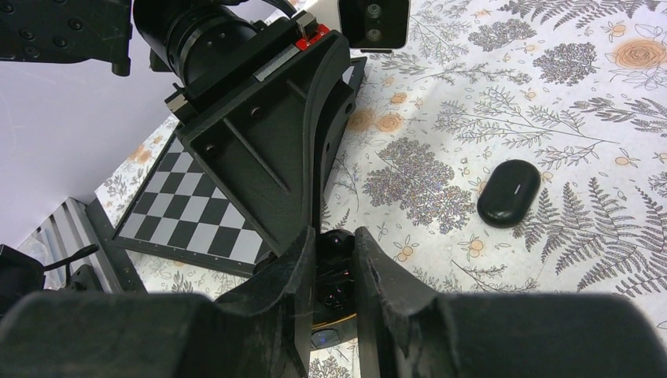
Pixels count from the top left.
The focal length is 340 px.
Question: The spot at x=416, y=20 is it farther from camera than the spot at x=75, y=50?
Answer: yes

Question: The spot at x=171, y=225 — depth, in centimetres?
Answer: 44.0 cm

Question: Roughly how far is the spot at x=341, y=361 from the spot at x=267, y=290 in the actual scene, in centimetres?
Answer: 24.7 cm

Question: If I'm looking through this camera, how far away is the spot at x=485, y=25, in centimetres?
Answer: 42.9 cm

